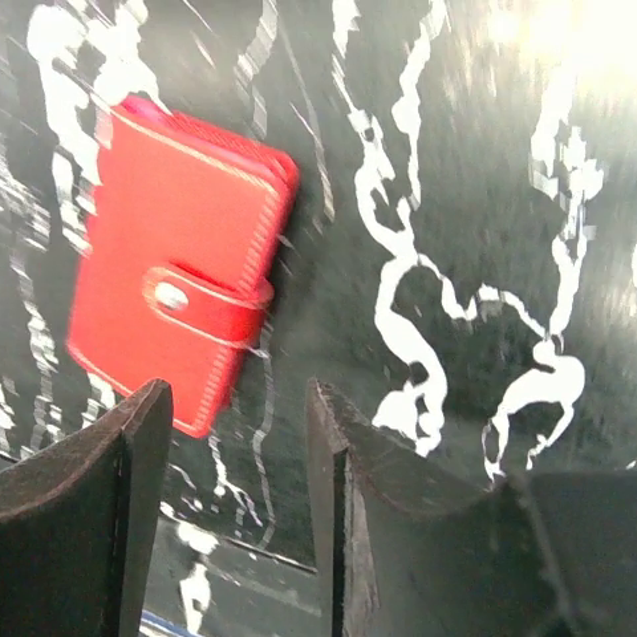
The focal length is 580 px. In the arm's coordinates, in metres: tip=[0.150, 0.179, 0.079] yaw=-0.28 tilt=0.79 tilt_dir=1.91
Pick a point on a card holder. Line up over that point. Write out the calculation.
Card holder: pixel (195, 191)
Going straight down, the gripper lands at: (332, 333)
Offset right in the image ≈ -0.039 m
Offset up in the image ≈ 0.049 m
Image right, in the arm's axes = (cos(yaw), sin(yaw)) = (cos(-0.28), sin(-0.28)) = (0.961, -0.276)
Image up, in the arm's axes = (-sin(yaw), cos(yaw)) = (0.276, 0.961)
Move = offset right × image right + offset up × image up = -0.039 × (0.961, -0.276) + 0.049 × (0.276, 0.961) = (-0.024, 0.058) m
Target = tip + move = (0.150, 0.179) + (-0.024, 0.058) = (0.126, 0.237) m
Distance to move = √((-0.024)² + 0.058²) = 0.063 m
Lined up to begin with (within 0.02 m)? 0.063 ≥ 0.02, so no
